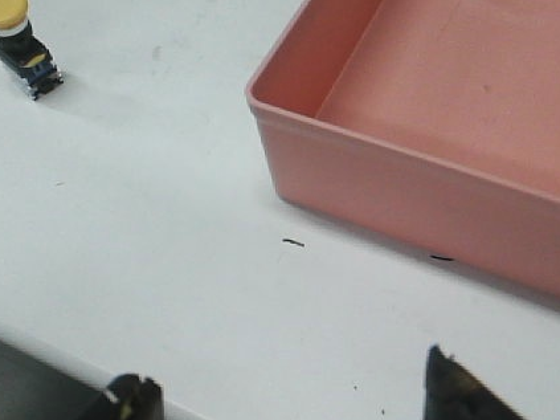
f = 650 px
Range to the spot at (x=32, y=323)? 41.4 cm.
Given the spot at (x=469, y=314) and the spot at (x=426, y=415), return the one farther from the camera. The spot at (x=469, y=314).
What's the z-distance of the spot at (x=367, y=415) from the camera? 37.0 cm.
